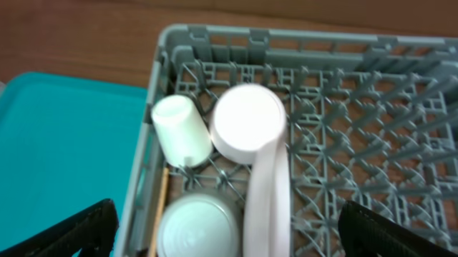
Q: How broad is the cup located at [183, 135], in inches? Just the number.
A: 2.5
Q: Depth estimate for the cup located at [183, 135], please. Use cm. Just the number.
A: 30.3
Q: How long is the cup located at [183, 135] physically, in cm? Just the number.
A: 10.2
